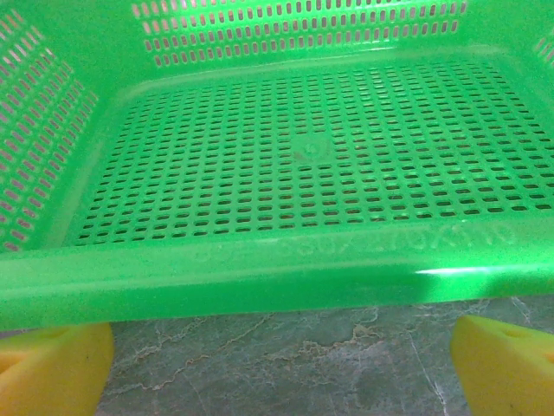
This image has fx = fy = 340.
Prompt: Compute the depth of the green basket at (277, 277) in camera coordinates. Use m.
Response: About 0.085 metres.

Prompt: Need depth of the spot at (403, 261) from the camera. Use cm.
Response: About 8.3 centimetres.

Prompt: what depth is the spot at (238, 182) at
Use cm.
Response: About 20.1 centimetres.

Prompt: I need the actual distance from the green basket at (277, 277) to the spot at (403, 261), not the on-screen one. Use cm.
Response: About 3.1 centimetres.

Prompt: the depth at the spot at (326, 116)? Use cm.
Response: About 23.1 centimetres.

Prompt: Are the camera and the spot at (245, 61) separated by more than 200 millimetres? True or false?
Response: True.

